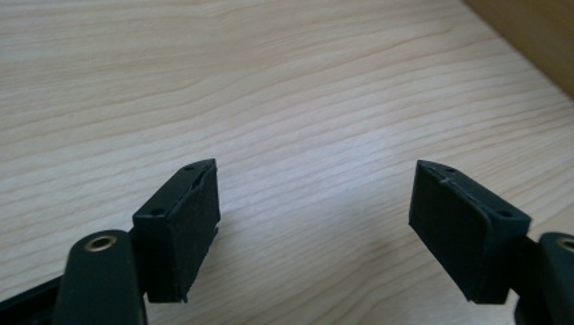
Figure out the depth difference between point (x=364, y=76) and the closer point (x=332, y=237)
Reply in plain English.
Point (x=364, y=76) is 4.5 centimeters farther back.
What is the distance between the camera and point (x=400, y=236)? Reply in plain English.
Roughly 11.4 centimeters.
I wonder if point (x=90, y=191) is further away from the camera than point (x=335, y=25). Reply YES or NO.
NO
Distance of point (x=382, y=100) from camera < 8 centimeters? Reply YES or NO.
NO
